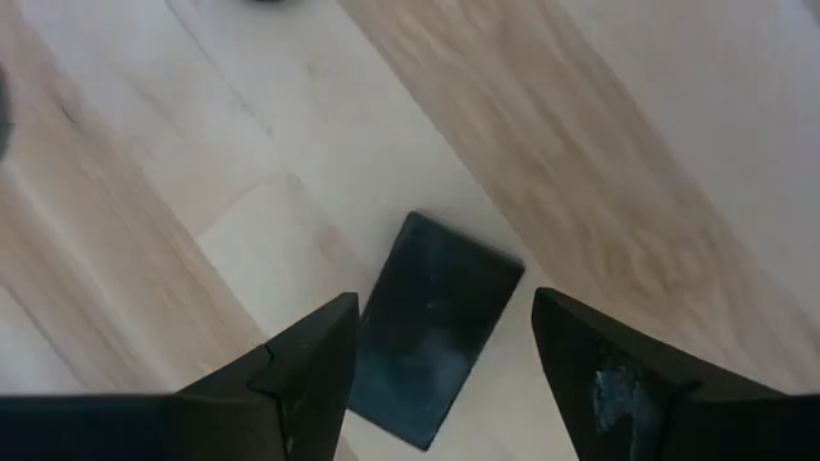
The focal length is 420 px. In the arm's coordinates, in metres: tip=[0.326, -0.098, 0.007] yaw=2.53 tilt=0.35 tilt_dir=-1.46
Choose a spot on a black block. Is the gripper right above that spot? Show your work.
Black block: pixel (432, 327)
Spot straight below the gripper: (454, 300)
Gap right in the picture ~ -0.006 m
Gap up in the picture ~ -0.008 m
Picture right, in the arm's axes = (cos(yaw), sin(yaw)) = (cos(2.53), sin(2.53)) = (-0.819, 0.574)
Picture up, in the arm's axes = (-sin(yaw), cos(yaw)) = (-0.574, -0.819)
Move = gap right * picture right + gap up * picture up = -0.006 * (-0.819, 0.574) + (-0.008) * (-0.574, -0.819) = (0.010, 0.003) m
New position = tip + move = (0.326, -0.098) + (0.010, 0.003) = (0.336, -0.095) m
Length of the move = sqrt(0.010**2 + 0.003**2) = 0.010 m
Lined up (within 0.02 m)? 0.010 < 0.02, so yes
